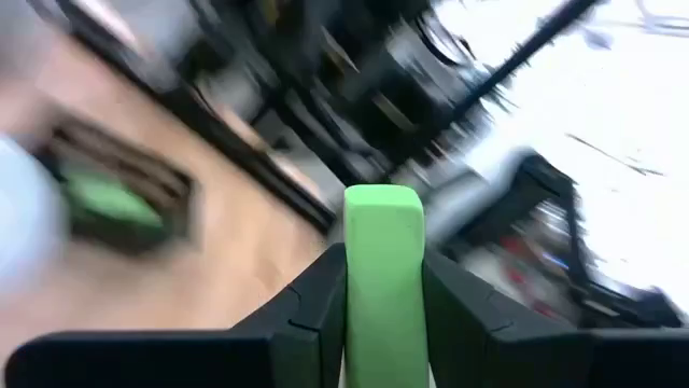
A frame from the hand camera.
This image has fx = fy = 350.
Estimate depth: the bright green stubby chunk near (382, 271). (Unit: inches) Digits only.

3.6

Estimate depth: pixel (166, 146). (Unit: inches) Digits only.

19.9

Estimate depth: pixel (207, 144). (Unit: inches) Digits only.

23.2

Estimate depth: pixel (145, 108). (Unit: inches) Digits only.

20.7

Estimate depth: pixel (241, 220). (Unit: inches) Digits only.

20.7

